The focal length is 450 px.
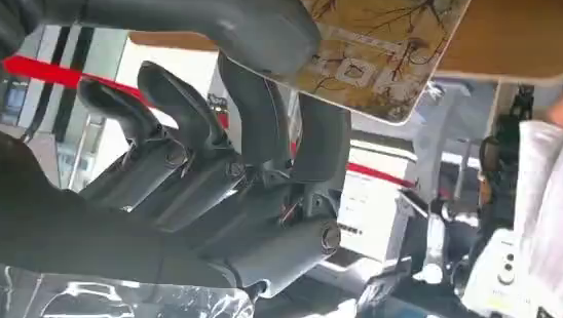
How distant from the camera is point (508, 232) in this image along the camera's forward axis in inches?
69.06

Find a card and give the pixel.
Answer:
(378, 52)

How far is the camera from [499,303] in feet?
5.83

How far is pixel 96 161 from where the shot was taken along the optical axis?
291.3 cm

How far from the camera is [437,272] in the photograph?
1937 mm
